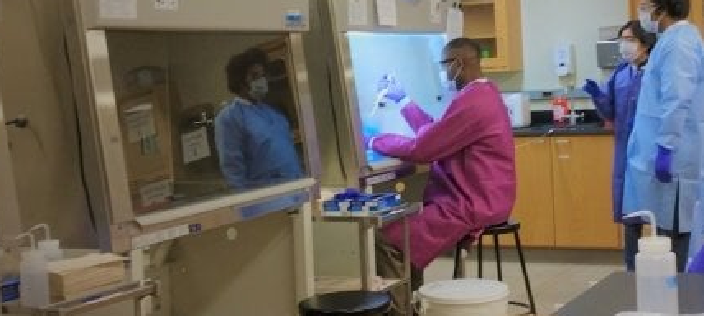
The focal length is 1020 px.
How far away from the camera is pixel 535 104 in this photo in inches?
285

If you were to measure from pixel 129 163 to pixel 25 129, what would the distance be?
281 millimetres

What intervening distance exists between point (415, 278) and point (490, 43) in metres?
2.87

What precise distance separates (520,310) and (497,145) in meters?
1.20

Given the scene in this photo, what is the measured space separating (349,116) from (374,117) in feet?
1.75

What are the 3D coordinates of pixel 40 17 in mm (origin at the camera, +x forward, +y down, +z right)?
(2785, -369, -815)

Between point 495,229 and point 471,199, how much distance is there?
286 mm

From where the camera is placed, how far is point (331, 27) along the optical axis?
12.6ft

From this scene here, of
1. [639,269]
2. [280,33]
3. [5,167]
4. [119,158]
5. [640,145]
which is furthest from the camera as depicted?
[640,145]

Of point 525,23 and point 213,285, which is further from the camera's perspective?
point 525,23

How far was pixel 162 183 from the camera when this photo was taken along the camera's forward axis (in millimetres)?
2953

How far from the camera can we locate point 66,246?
288cm

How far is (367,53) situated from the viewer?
4.34 meters

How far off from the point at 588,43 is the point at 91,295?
516 centimetres

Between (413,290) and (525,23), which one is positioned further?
(525,23)

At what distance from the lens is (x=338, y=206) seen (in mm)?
3802

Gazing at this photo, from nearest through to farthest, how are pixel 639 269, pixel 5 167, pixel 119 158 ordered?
pixel 639 269 < pixel 5 167 < pixel 119 158

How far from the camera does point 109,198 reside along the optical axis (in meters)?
2.72

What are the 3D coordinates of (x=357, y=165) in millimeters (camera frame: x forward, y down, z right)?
(3992, 29, 24)

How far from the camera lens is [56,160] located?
2.85 metres

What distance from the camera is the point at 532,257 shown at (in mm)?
6711

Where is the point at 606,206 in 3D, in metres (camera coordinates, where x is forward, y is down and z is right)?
(6.30, 0.30, 1.60)

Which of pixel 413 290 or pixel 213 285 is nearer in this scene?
pixel 213 285
